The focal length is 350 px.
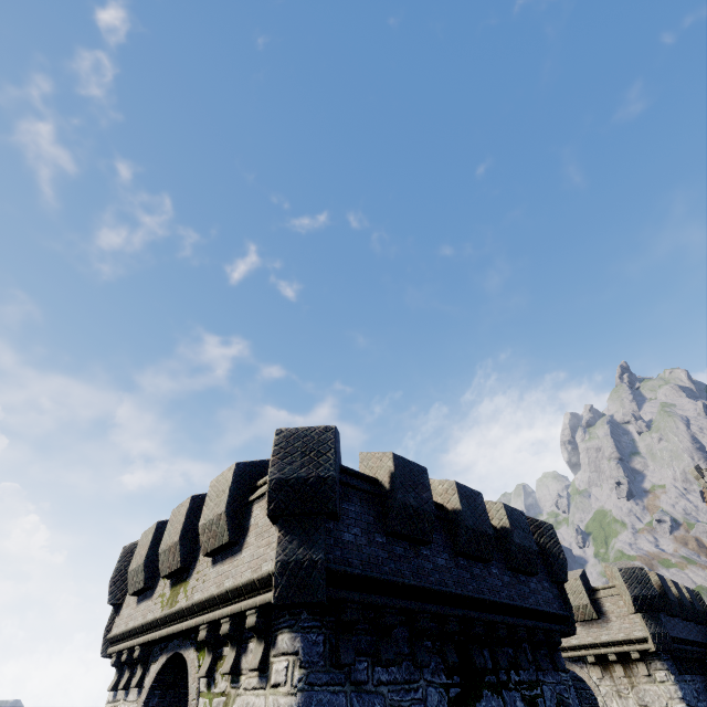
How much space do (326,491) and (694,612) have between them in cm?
2687

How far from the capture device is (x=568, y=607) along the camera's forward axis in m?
11.3

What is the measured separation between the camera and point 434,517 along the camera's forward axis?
850 cm

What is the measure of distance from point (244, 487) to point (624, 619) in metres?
20.1

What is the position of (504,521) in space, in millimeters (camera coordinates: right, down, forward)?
(4646, 5190, 10891)

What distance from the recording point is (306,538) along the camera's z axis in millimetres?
6516

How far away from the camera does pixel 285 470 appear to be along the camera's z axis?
7.12 metres

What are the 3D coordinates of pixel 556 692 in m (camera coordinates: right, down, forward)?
(5.45, 9.11, 9.51)

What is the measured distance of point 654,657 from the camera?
52.5ft

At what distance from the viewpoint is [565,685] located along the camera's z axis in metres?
9.91

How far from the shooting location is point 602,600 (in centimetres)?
1786

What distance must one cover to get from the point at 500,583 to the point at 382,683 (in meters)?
4.78

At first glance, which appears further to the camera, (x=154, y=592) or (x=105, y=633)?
(x=105, y=633)

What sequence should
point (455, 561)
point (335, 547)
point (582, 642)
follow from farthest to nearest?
point (582, 642), point (455, 561), point (335, 547)

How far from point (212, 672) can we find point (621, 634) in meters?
19.6

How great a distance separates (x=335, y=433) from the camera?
7668mm

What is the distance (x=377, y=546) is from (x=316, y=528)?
163cm

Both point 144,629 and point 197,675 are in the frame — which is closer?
point 197,675

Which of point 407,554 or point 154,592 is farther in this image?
point 154,592

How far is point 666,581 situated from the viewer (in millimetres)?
18906

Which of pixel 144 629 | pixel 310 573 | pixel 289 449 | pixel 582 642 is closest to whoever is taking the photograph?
pixel 310 573

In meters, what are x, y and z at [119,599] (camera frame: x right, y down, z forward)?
(-7.85, 8.26, 11.88)

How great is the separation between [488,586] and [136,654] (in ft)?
31.5
